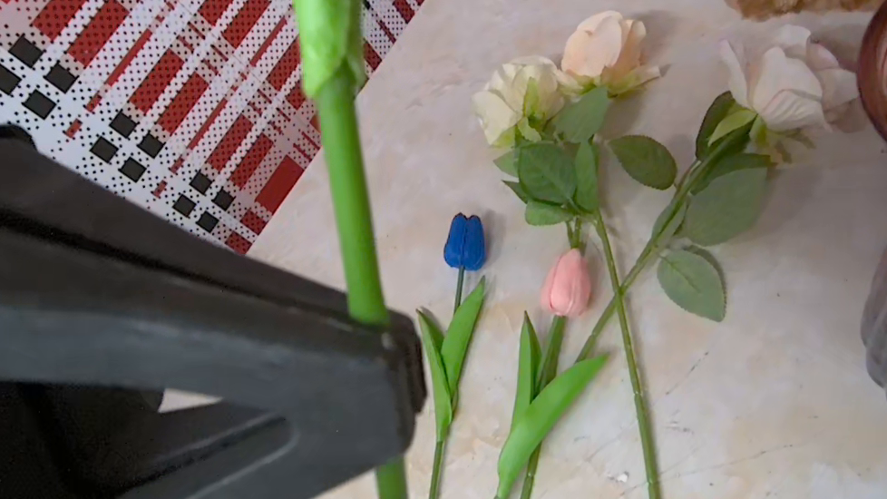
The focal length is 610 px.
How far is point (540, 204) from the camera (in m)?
0.470
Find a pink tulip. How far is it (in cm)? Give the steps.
Location: (568, 278)
Endpoints: (563, 316), (572, 248)
Span in the image = √((572 − 563)² + (316 − 248)²) = 69 px
True span ≈ 4.7 cm
Distance = focal length × true span / span in the image = 610 × 4.7 / 69 = 41.6 cm
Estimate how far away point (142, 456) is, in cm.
9.9
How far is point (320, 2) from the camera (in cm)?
6.7
